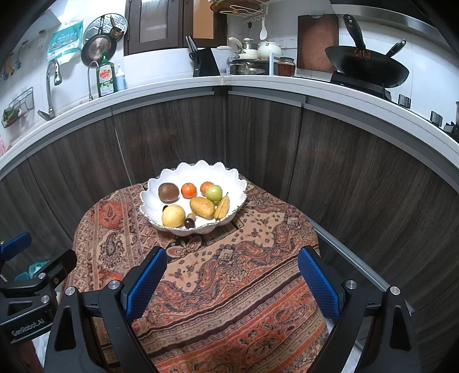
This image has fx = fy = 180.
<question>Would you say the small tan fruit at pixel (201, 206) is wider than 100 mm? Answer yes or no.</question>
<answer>no</answer>
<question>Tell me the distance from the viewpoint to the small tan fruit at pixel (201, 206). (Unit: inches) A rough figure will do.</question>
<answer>17 in</answer>
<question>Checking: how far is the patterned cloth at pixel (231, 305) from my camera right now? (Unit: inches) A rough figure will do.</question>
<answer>11 in</answer>
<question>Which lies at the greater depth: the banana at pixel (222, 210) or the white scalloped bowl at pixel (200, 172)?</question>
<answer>the white scalloped bowl</answer>
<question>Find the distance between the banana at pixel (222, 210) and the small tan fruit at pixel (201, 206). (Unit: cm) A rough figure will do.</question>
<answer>5 cm</answer>
